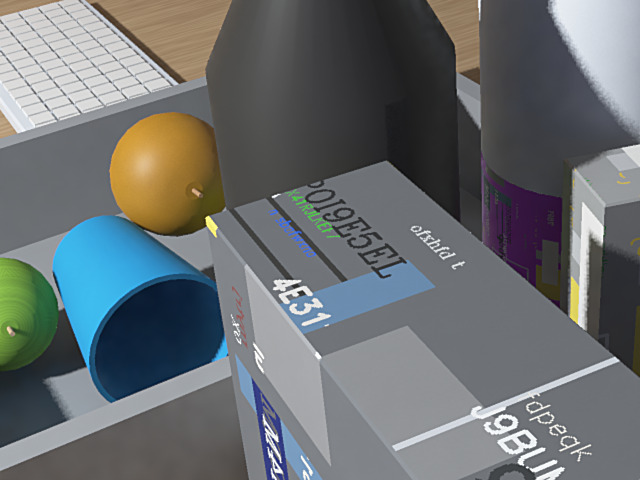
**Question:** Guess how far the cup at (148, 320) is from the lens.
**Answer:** 26.0in

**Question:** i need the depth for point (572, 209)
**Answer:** 17.2in

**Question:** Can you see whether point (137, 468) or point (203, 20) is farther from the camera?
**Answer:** point (203, 20)

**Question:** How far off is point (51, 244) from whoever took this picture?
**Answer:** 30.1in

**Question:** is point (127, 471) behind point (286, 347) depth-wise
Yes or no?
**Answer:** yes

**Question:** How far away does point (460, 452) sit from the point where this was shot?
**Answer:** 10.1in

